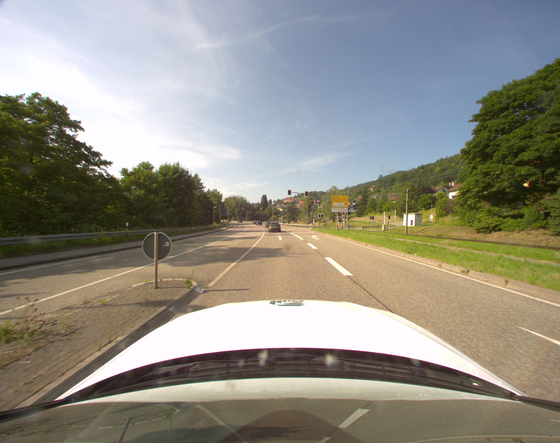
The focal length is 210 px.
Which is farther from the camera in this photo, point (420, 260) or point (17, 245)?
point (17, 245)

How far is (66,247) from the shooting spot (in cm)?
1087

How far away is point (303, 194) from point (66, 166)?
2792 centimetres

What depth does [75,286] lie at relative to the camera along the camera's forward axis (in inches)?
198

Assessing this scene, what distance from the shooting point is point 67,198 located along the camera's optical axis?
1557cm

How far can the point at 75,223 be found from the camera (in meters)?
16.0

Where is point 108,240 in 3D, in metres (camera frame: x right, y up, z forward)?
(-11.08, -1.29, 13.23)

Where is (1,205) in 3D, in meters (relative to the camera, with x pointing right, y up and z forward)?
(-15.00, 0.79, 11.13)

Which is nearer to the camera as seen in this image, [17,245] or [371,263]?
[371,263]

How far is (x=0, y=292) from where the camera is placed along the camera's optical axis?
4.70 metres

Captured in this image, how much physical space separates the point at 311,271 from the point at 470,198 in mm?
33186

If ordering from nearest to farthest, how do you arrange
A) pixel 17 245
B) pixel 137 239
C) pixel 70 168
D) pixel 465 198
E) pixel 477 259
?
pixel 477 259 < pixel 17 245 < pixel 137 239 < pixel 70 168 < pixel 465 198

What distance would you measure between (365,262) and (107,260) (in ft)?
34.4

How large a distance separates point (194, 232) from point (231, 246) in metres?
16.7

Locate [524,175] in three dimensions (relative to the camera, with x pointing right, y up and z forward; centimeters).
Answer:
(2512, 464, 2186)

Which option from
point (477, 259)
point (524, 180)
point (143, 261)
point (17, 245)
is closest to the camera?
point (477, 259)

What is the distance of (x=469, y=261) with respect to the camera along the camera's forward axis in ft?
20.8

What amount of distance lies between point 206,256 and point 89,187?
1762cm

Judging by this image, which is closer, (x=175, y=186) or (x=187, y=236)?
(x=187, y=236)

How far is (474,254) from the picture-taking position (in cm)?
780

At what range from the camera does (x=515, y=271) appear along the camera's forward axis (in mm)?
5208

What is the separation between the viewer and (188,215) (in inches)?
1288

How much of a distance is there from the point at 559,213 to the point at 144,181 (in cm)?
4349
